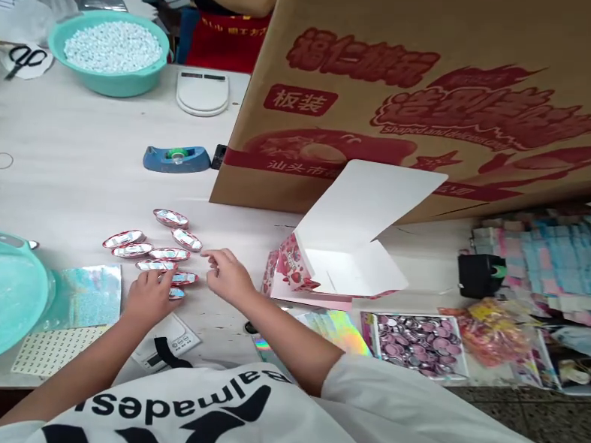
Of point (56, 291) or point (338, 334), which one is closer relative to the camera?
point (56, 291)

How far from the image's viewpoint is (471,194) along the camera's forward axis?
613 mm

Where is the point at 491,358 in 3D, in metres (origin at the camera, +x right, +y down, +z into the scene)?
(0.472, 0.475, 0.791)

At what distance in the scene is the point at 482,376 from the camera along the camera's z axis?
2.602 feet

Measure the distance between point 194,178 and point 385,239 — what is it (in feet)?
2.05

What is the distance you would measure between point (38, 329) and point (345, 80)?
2.525ft

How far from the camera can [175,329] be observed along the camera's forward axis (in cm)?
44.1

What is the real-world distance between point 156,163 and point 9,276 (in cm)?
50.3

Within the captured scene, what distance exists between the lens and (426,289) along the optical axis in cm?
84.6

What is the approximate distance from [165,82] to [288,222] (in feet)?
2.24

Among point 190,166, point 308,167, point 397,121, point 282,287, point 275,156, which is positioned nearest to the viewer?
point 397,121

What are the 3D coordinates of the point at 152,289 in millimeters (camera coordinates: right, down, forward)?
(-260, 170, 376)

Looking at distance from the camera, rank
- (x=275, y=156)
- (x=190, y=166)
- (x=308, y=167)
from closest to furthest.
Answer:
(x=275, y=156) < (x=308, y=167) < (x=190, y=166)

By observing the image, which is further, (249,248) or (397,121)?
(249,248)

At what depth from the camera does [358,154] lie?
0.43 metres

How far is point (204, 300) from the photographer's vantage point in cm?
51.9

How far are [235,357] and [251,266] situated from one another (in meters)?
0.29

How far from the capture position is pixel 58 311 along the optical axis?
37.3cm

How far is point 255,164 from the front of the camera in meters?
0.44

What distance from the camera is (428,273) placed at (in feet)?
2.87

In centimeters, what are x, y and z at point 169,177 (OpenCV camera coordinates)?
(-34.1, -16.5, 59.6)

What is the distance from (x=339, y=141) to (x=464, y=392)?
200.8cm
